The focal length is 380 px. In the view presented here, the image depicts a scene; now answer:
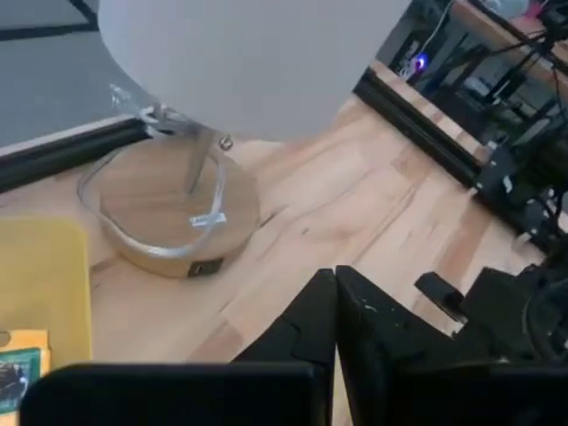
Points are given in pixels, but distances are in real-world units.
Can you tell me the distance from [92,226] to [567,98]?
1.772 metres

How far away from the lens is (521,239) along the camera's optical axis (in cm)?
59.1

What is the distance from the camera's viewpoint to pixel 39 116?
1.510 metres

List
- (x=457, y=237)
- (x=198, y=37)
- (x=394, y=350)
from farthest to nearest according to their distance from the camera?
1. (x=457, y=237)
2. (x=198, y=37)
3. (x=394, y=350)

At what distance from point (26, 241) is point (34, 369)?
8.0cm

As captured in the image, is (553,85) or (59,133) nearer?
(59,133)

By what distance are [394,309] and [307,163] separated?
17.17 inches

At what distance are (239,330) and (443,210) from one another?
0.378 m

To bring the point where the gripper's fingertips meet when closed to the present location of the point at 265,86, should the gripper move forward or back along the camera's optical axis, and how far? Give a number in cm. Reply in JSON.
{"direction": "forward", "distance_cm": 8.3}

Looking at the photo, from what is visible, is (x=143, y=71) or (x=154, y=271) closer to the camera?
(x=143, y=71)

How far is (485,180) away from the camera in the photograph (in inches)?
24.29

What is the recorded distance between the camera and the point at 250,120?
203 millimetres

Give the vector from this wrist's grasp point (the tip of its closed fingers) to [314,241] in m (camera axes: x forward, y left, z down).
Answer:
(0.314, -0.018, 0.012)

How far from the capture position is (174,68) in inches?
7.39

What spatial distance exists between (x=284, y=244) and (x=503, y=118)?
2895mm

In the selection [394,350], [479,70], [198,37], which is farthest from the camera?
[479,70]

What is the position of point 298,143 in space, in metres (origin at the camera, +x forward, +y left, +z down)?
(0.523, -0.021, -0.094)

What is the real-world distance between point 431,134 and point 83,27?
195.4cm

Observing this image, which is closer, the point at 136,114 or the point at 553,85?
the point at 136,114

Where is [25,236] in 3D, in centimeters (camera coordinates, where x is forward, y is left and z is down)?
(25.0, 16.5, 1.5)

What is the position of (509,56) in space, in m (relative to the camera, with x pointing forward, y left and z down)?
(1.556, -0.945, -0.657)

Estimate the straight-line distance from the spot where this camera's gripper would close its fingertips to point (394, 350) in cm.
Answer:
4.8

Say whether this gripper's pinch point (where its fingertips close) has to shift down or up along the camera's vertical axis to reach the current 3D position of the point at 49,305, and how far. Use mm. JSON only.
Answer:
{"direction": "down", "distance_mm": 43}

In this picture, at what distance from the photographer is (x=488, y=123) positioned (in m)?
2.591

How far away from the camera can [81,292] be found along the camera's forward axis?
0.242 meters

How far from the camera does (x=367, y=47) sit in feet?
0.643

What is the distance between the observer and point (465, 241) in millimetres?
536
